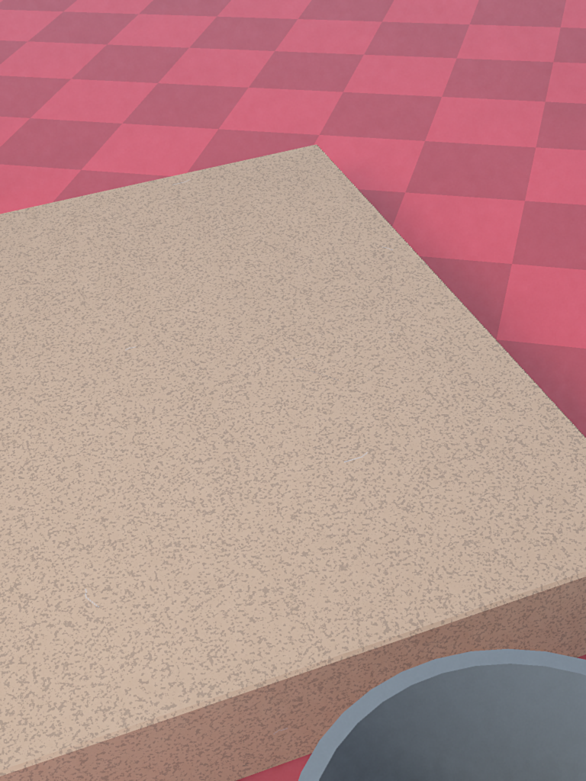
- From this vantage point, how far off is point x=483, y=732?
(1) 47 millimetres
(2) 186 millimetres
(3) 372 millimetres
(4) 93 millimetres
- 2
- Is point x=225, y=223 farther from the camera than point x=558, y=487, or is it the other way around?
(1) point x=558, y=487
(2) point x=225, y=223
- 2
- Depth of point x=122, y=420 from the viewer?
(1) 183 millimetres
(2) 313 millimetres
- 2
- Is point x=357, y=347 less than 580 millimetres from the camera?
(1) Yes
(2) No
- 1
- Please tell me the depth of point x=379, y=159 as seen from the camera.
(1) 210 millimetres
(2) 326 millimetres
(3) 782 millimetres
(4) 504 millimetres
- 4
